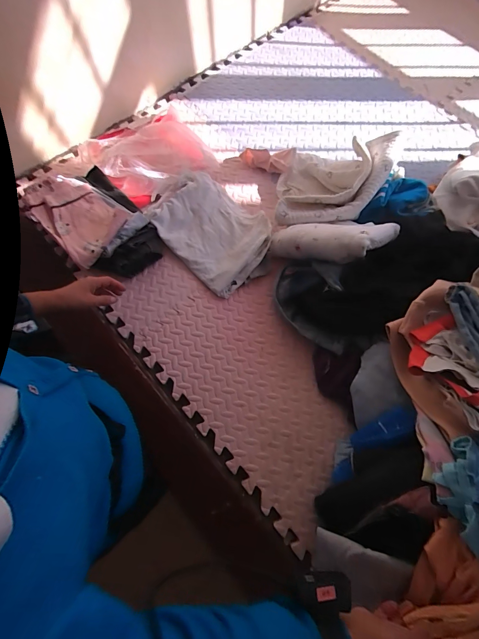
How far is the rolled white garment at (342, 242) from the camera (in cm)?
69.0
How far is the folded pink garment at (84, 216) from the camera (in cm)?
74.1
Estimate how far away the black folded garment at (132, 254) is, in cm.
74.7
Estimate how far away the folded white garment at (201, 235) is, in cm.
78.3
